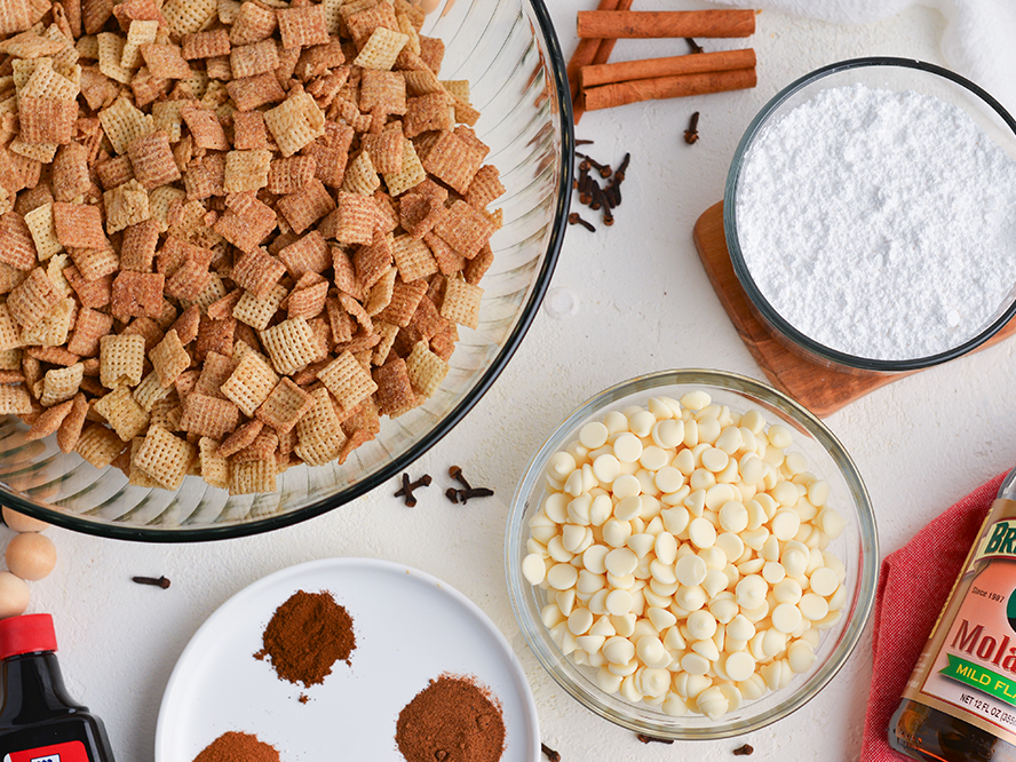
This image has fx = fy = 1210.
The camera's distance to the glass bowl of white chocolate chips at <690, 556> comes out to 45.2 cm.
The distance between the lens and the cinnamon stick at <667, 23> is 48.7 cm.
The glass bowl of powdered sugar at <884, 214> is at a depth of 46.1 cm.
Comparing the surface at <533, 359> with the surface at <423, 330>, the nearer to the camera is the surface at <423, 330>.
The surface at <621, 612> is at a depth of 45.6 cm.
